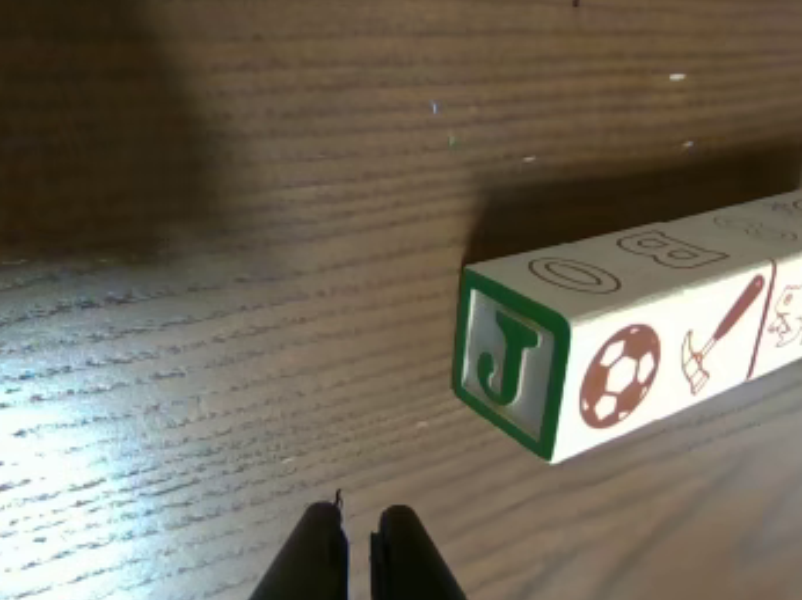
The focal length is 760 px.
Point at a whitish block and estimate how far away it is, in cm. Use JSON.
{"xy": [620, 323], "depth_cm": 13.2}
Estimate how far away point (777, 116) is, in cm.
19.1
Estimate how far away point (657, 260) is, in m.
0.151
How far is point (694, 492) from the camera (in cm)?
23.6
